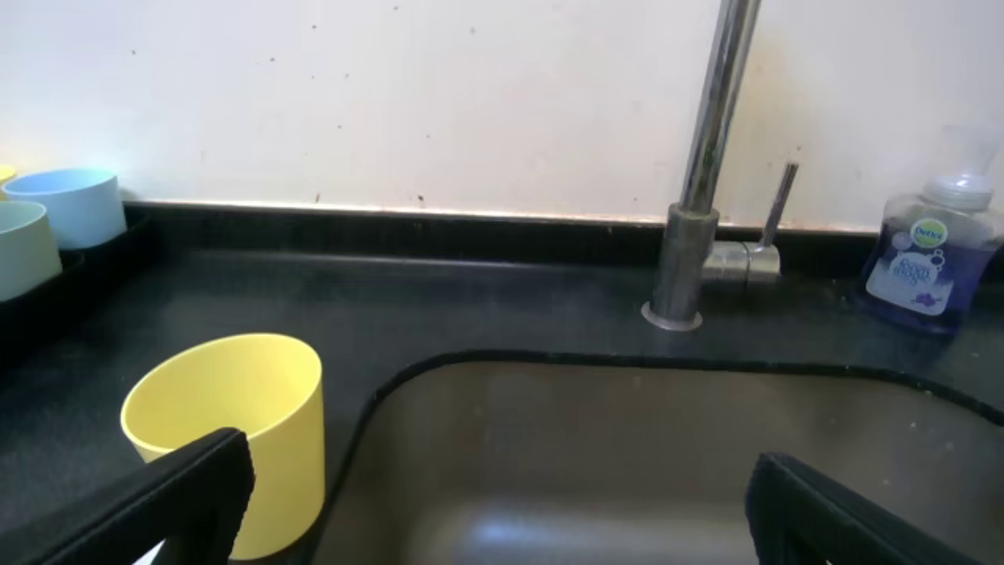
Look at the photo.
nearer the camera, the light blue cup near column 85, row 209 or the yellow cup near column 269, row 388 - The yellow cup
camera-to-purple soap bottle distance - 39.8 cm
